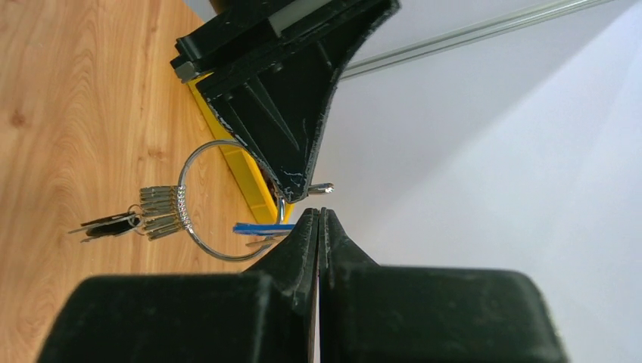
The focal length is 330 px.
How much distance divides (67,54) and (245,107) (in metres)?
0.352

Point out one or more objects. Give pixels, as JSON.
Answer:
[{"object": "keyring", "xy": [181, 184]}]

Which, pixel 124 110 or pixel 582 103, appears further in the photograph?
pixel 582 103

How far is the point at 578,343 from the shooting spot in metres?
0.601

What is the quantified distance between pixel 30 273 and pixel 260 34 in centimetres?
33.6

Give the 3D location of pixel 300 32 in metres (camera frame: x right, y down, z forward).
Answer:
(-0.007, -0.061, 0.133)

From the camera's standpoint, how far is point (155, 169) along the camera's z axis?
0.469 metres

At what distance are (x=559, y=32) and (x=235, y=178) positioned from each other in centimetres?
82.2

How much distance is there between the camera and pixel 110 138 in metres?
0.409

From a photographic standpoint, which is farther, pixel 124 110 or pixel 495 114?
pixel 495 114

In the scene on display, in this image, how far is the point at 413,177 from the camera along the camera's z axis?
78.8 cm

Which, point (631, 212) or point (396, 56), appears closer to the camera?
point (631, 212)

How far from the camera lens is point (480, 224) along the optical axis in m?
0.709

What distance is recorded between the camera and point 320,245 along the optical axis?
101mm

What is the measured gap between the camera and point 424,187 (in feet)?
2.535

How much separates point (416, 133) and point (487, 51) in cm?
27.0

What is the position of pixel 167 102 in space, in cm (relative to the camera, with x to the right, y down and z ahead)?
(-24.0, -12.3, 51.6)

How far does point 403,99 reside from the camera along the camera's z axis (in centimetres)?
85.1
